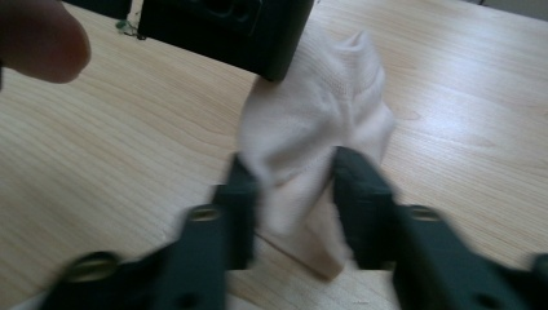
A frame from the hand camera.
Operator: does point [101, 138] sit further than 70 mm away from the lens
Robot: Yes
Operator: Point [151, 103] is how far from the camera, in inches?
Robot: It's roughly 7.9 in from the lens.
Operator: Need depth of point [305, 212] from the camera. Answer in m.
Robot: About 0.094 m from the camera.
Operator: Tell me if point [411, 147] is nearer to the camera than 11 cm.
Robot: No
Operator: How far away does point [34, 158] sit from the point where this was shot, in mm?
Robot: Approximately 166 mm.
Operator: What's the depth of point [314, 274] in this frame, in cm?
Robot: 13.2 cm or so.
